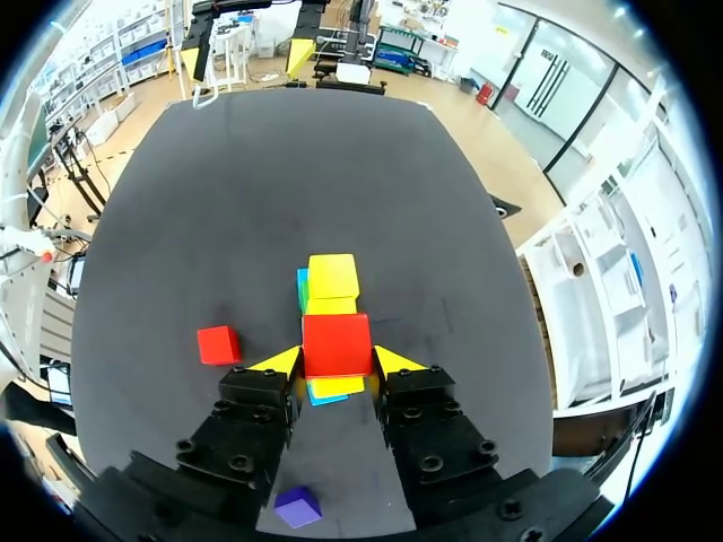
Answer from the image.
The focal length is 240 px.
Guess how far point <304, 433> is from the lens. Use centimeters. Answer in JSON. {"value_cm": 17.4}
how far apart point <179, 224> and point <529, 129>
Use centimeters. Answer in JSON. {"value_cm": 442.1}
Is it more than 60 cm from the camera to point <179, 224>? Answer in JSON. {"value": false}
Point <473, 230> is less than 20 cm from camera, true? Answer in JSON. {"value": false}
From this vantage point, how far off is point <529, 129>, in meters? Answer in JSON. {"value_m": 2.522}
